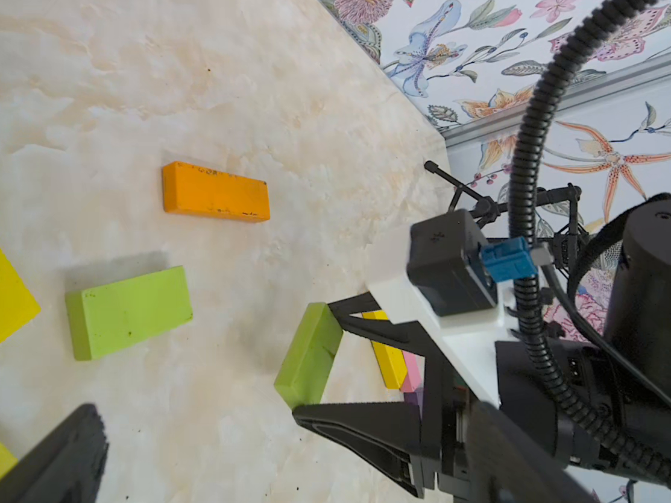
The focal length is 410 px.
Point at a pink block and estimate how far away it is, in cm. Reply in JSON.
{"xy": [411, 383], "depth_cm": 43.8}
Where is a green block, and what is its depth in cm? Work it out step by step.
Location: (118, 313)
Endpoints: (70, 329), (189, 299)
Apparent span = √((189 − 70)² + (329 − 299)²) = 123 px
Actual span ≈ 6.0 cm
Depth = focal length × actual span ÷ apparent span = 410 × 6.0 ÷ 123 = 20.0 cm
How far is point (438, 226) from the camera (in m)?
0.156
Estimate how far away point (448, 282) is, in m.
0.145
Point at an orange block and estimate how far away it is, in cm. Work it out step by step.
Location: (202, 193)
Endpoints: (213, 216), (218, 171)
Apparent span = √((218 − 213)² + (216 − 171)²) = 45 px
Actual span ≈ 2.9 cm
Depth = focal length × actual span ÷ apparent span = 410 × 2.9 ÷ 45 = 26.4 cm
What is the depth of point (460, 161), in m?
0.924
